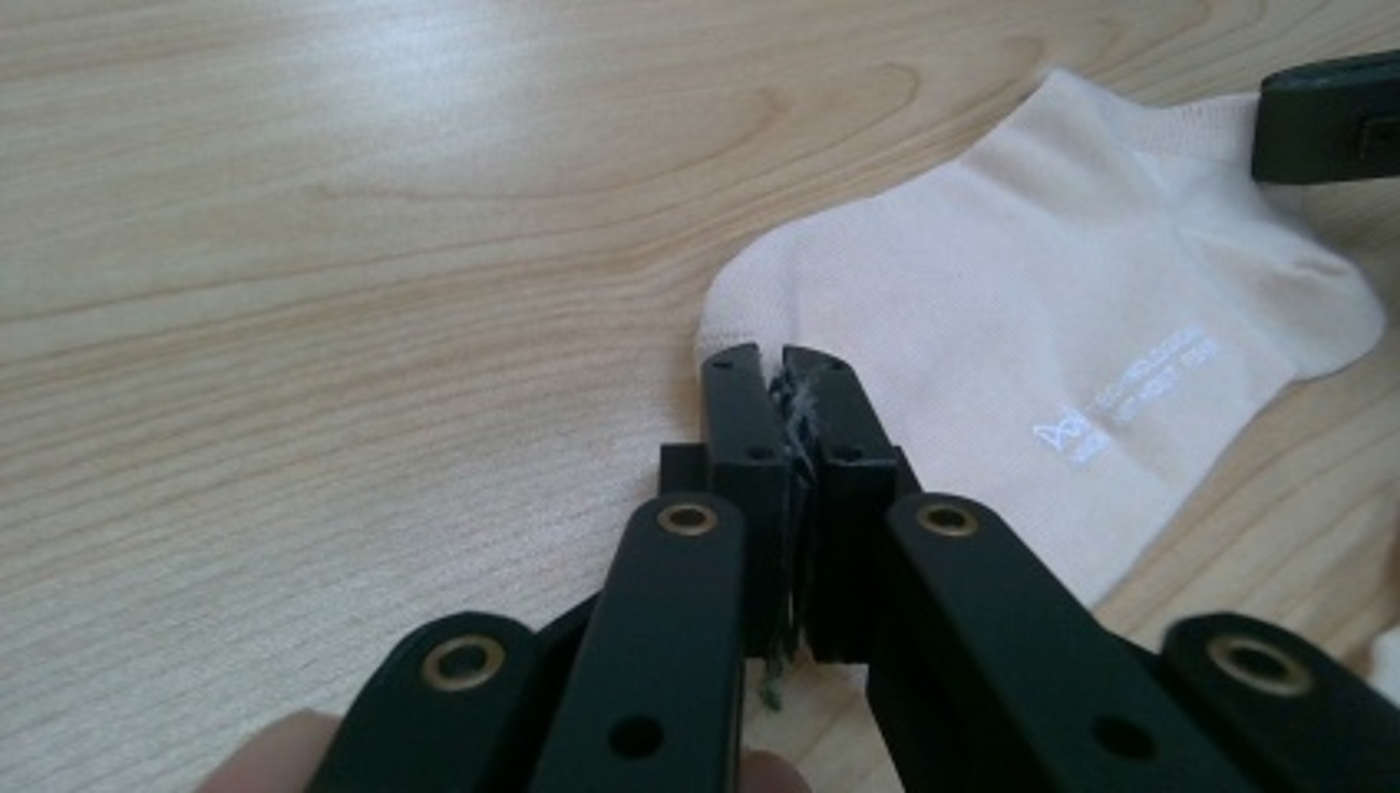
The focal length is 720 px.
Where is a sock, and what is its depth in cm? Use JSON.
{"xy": [1078, 295], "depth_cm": 14.9}
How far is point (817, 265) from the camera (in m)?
0.131
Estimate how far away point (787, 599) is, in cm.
8.5
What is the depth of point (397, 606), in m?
0.098
